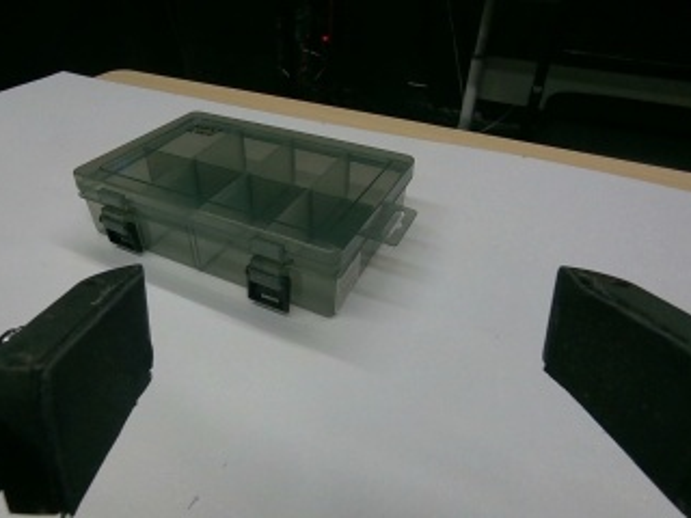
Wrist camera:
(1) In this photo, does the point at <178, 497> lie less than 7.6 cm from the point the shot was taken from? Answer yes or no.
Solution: no
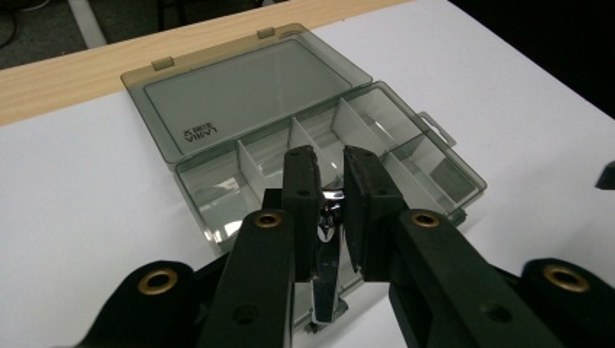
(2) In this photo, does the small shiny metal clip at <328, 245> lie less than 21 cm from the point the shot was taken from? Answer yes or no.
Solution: yes
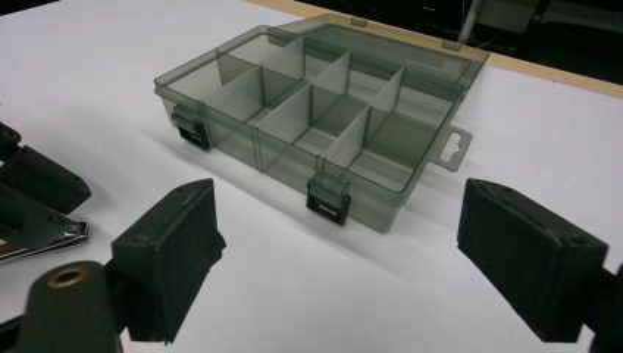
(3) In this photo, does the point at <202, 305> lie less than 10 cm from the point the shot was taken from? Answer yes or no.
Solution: no
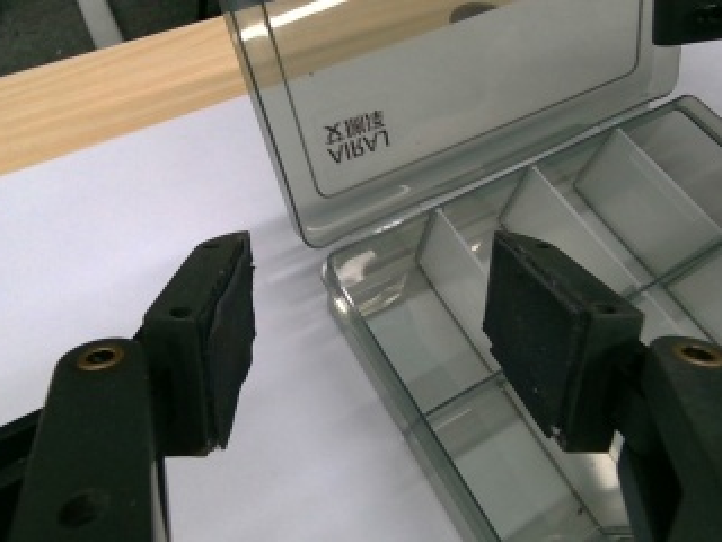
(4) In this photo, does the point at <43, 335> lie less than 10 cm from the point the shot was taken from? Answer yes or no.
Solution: no
